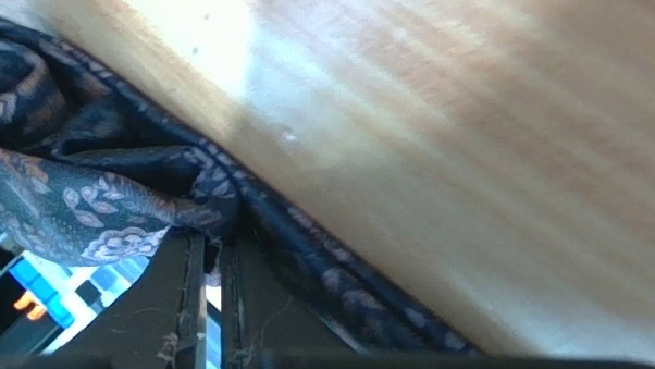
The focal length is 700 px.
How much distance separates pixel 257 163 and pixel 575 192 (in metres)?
0.067

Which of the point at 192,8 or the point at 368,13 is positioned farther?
the point at 192,8

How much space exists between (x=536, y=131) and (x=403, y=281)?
56 mm

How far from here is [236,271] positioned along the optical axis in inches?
4.35

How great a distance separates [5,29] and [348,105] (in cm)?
10.4

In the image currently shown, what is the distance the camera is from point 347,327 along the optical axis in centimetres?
11.8

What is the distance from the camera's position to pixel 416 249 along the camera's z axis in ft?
0.346

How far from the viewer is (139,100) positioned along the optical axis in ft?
0.460

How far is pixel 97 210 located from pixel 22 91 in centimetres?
3.2

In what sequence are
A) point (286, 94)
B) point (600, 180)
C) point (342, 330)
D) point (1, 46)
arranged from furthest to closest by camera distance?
point (1, 46), point (342, 330), point (286, 94), point (600, 180)

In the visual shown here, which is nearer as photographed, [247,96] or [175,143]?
[247,96]

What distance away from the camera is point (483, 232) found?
8.8 cm

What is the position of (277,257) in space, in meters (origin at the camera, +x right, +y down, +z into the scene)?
(-0.009, 0.013, 0.128)

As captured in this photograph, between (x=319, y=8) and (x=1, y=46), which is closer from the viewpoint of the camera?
(x=319, y=8)

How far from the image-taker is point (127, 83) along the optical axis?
0.471ft

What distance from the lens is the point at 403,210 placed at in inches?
3.89

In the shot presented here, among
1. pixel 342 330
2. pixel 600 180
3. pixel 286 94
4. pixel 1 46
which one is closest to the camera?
pixel 600 180

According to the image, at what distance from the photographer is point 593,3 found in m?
0.052

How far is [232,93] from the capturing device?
11.0cm

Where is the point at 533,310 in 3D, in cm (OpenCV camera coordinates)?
(2.5, 1.6, 9.4)

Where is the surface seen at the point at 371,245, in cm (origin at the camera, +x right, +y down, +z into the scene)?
(0.7, 1.0, 11.7)

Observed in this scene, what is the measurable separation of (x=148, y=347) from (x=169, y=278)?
0.026 m
